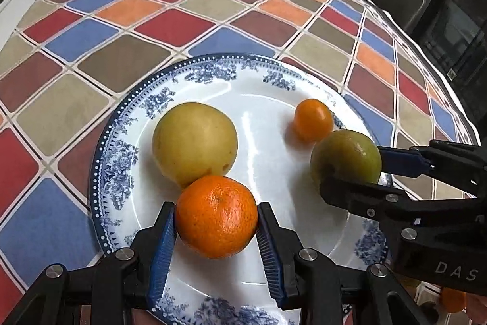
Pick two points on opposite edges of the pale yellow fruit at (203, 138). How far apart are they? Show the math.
Actual size ≈ 4.7 cm
Edge pixels: (153, 154), (235, 129)
Apparent size = √((235 - 153)² + (154 - 129)²) = 86 px
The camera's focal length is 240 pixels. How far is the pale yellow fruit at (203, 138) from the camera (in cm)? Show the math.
Depth = focal length · actual size / apparent size = 240 · 4.7 / 86 = 13.1 cm
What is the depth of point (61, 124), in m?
0.162
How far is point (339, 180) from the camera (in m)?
0.124
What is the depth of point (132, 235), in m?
0.122
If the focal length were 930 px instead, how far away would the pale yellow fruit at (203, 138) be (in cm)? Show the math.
Depth = focal length · actual size / apparent size = 930 · 4.7 / 86 = 50.8 cm
